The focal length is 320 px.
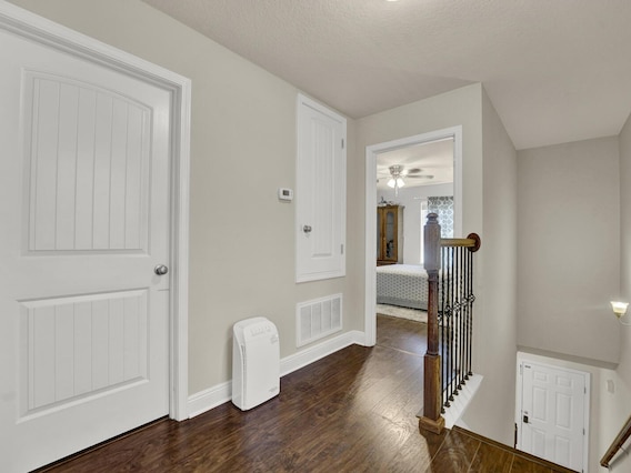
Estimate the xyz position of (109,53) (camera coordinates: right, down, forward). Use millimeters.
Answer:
(-1045, -926, 1584)

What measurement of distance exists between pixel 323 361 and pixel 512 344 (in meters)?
2.86

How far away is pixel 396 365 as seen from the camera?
9.05ft

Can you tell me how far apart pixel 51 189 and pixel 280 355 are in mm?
1828

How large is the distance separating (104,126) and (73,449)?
163cm

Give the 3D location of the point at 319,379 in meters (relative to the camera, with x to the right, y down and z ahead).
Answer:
(0.03, 1.12, 2.47)

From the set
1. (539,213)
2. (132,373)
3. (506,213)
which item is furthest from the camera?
(539,213)

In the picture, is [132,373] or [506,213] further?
[506,213]

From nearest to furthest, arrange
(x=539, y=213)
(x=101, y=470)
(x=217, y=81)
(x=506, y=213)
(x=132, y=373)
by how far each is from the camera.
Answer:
1. (x=101, y=470)
2. (x=132, y=373)
3. (x=217, y=81)
4. (x=506, y=213)
5. (x=539, y=213)

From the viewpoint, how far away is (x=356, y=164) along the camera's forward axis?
335 cm

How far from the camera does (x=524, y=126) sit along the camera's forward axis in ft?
12.1

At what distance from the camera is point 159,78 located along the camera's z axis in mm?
1782

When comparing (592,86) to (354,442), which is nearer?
(354,442)

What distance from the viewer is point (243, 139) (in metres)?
2.22

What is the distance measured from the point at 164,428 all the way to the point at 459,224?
2.54m

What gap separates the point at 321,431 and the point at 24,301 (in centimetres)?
163

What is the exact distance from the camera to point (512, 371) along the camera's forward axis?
400 centimetres

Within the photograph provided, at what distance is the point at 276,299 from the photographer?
247 cm

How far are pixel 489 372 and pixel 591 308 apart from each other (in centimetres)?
239

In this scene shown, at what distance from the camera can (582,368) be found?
432 centimetres

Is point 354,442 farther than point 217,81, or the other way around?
point 217,81

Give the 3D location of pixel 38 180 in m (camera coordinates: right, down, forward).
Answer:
(-1.28, -0.26, 1.43)

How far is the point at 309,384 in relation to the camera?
7.77 ft
